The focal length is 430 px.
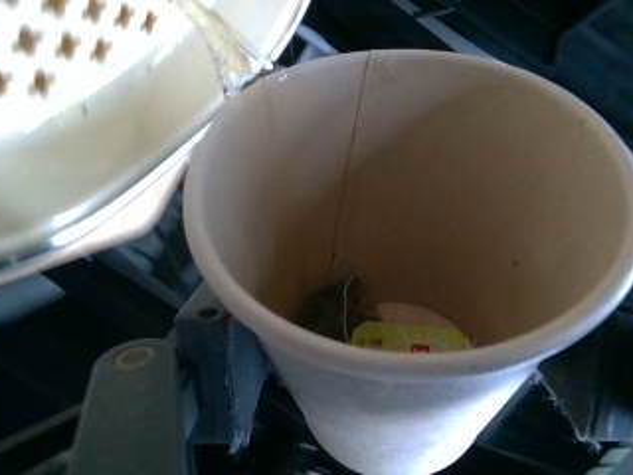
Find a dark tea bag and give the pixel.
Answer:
(335, 305)

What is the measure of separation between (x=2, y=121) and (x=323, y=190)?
2.89 inches

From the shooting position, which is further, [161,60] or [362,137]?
[161,60]

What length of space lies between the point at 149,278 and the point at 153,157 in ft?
4.18

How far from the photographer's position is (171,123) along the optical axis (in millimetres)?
136

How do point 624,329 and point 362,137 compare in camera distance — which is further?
point 362,137

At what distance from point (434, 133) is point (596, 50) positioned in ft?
6.09

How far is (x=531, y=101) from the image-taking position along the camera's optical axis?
0.267 ft

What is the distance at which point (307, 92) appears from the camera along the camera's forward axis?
89mm

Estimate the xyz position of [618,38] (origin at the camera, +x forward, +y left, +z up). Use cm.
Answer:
(148.1, -111.6, 73.8)

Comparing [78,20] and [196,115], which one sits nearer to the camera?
[78,20]

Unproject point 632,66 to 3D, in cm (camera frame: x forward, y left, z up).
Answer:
(152.9, -120.9, 65.7)

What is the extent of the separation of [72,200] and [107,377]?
0.06m

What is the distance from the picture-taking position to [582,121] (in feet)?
0.24

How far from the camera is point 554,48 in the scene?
1445 mm

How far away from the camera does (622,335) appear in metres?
0.06

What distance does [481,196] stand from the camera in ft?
0.35

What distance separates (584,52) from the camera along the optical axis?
1502 mm

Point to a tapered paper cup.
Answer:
(414, 246)
